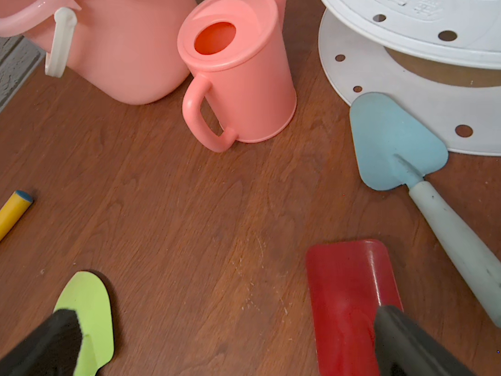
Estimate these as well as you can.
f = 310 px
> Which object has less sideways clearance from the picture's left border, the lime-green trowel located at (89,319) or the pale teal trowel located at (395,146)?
The lime-green trowel.
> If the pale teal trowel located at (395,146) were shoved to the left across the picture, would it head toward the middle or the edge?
The middle.
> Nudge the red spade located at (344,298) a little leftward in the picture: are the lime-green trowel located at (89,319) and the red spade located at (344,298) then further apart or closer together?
Closer together.
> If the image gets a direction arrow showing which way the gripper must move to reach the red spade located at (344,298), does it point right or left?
Right.
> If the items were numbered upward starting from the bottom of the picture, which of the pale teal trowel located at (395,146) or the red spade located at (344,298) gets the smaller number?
The red spade.
